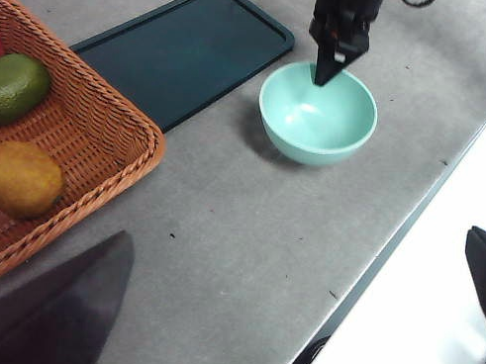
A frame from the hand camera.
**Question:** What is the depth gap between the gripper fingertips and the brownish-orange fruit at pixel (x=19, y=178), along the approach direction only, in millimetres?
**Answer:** 227

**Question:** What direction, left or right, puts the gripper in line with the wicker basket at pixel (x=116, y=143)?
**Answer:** left

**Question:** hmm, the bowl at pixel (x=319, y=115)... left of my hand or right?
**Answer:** right

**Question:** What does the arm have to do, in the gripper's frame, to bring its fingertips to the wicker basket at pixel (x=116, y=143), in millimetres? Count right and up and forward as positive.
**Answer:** (-180, -91, 300)

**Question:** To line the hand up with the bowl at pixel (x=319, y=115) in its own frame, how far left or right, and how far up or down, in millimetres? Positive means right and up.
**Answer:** (19, -90)

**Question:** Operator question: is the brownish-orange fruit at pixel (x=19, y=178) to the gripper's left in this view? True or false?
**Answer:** true

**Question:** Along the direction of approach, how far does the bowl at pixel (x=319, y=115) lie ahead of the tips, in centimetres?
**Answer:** 38.6

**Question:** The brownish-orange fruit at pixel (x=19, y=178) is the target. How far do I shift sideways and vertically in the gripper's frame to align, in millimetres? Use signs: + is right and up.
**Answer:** (-231, -93)

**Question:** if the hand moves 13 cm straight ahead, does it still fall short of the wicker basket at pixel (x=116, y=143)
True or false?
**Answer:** true

